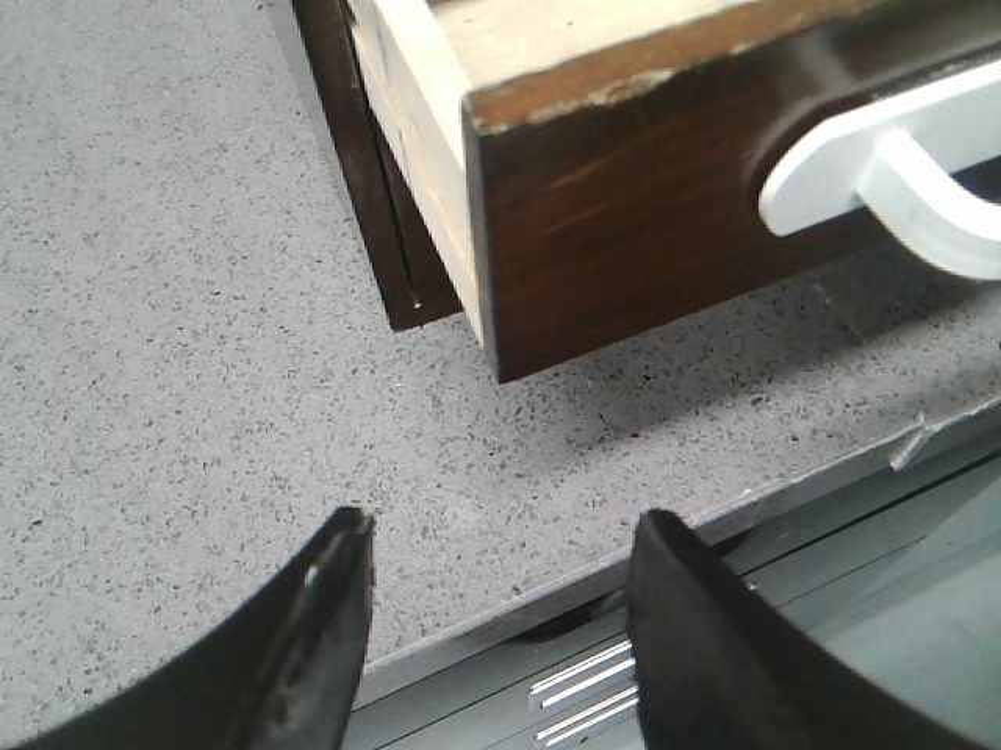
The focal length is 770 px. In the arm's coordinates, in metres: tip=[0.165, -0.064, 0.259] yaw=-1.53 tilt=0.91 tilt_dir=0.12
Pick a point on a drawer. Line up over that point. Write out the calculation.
Drawer: pixel (626, 235)
Where the gripper would land: (529, 696)
Gap right in the image ≈ 0.023 m
Gap up in the image ≈ 0.058 m
Image right, in the arm's axes = (cos(yaw), sin(yaw)) = (cos(-1.53), sin(-1.53)) = (0.041, -0.999)
Image up, in the arm's axes = (-sin(yaw), cos(yaw)) = (0.999, 0.041)
Move = gap right × image right + gap up × image up = 0.023 × (0.041, -0.999) + 0.058 × (0.999, 0.041) = (0.059, -0.021) m
New position = tip + move = (0.165, -0.064) + (0.059, -0.021) = (0.224, -0.085) m
Distance to move = √(0.059² + (-0.021)²) = 0.063 m
Lined up to begin with (within 0.02 m)? 0.063 ≥ 0.02, so no
